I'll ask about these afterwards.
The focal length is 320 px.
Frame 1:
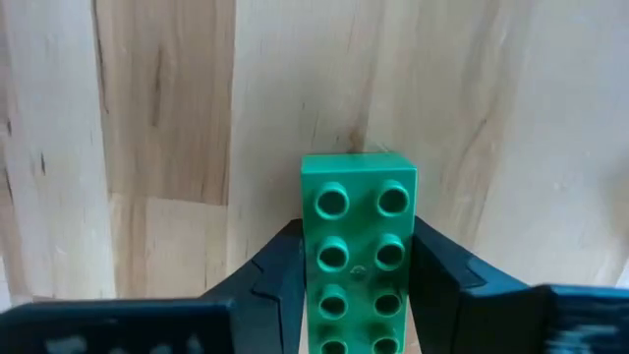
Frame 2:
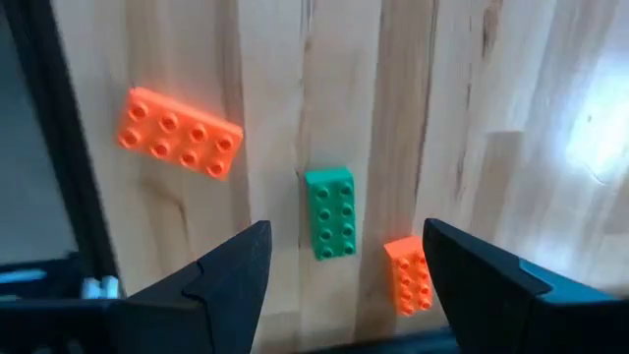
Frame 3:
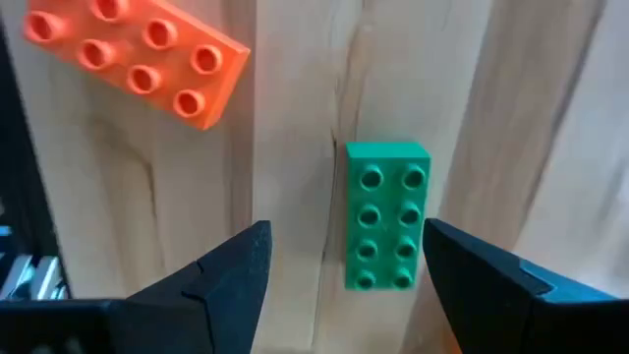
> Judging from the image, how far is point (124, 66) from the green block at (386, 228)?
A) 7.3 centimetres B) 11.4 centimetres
B) 11.4 centimetres
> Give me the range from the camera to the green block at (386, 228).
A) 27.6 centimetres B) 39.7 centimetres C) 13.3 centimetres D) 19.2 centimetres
C) 13.3 centimetres
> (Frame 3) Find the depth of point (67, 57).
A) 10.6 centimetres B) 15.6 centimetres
A) 10.6 centimetres
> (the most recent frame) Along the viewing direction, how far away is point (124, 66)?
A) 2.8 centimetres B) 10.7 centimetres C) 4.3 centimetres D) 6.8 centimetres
B) 10.7 centimetres
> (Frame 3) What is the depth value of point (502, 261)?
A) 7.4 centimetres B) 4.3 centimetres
A) 7.4 centimetres
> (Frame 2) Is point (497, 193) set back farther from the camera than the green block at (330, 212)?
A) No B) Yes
B) Yes
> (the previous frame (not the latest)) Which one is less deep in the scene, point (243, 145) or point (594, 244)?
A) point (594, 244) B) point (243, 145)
B) point (243, 145)
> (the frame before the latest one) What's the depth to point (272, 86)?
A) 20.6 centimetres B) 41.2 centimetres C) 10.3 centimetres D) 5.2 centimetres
A) 20.6 centimetres
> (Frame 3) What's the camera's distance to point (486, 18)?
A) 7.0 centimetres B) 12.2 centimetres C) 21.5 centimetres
B) 12.2 centimetres
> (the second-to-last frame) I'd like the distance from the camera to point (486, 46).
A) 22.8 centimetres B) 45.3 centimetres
A) 22.8 centimetres
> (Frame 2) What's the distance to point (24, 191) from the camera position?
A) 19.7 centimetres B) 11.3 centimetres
A) 19.7 centimetres
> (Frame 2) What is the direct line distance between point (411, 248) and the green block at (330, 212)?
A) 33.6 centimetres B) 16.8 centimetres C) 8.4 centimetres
C) 8.4 centimetres
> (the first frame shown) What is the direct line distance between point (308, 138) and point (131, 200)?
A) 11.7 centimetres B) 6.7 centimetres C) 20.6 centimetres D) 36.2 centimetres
B) 6.7 centimetres
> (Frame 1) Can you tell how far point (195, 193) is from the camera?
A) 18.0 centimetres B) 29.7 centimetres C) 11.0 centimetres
C) 11.0 centimetres
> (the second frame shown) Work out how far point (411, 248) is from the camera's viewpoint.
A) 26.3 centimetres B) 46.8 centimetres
A) 26.3 centimetres
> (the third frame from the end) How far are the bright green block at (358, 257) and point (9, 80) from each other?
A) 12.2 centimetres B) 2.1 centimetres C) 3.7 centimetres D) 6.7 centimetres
A) 12.2 centimetres
